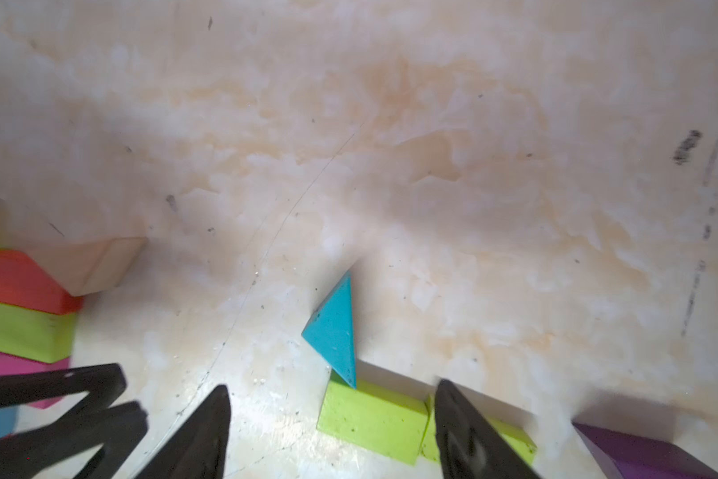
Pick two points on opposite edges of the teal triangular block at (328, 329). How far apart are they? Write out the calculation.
Actual size: about 2.8 cm
Endpoints: (302, 331), (354, 329)
Apparent size = sqrt((354 - 302)^2 + (331 - 329)^2) = 52 px
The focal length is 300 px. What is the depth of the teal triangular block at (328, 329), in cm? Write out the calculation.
Distance = focal length * actual size / apparent size = 300 * 2.8 / 52 = 16.2 cm
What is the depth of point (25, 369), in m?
0.192
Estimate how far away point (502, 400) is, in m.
0.182
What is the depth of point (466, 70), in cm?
18.4
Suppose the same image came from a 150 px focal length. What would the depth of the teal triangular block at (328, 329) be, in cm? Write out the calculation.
Distance = focal length * actual size / apparent size = 150 * 2.8 / 52 = 8.1 cm
